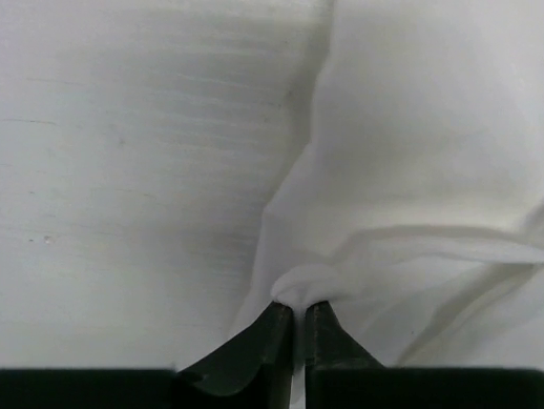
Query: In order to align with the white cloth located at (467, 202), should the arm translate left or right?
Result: Right
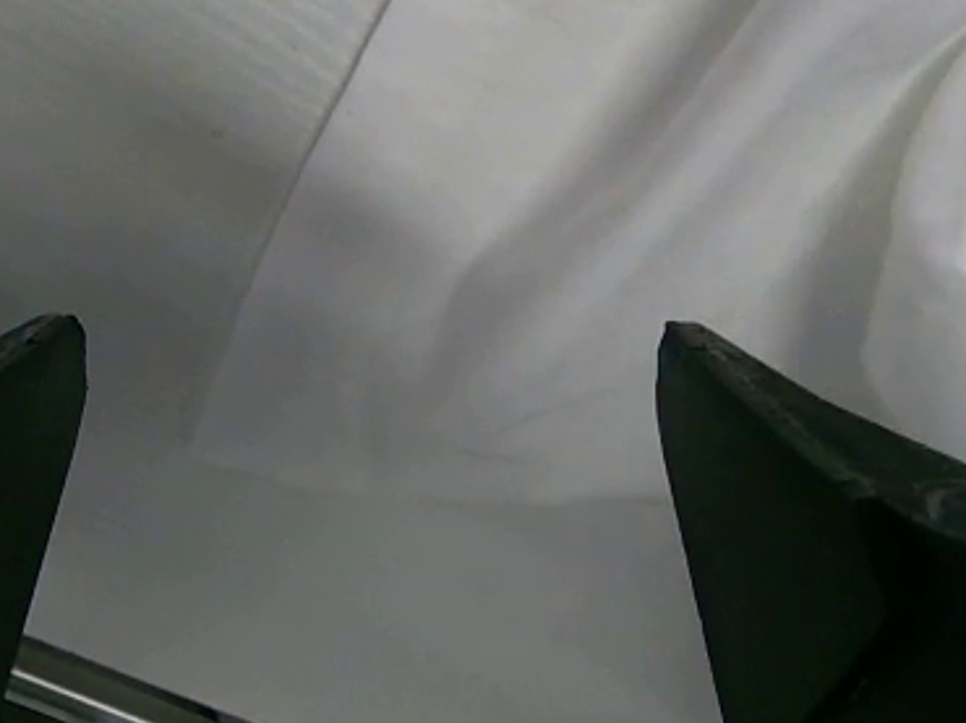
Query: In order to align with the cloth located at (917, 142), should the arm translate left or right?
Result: Right
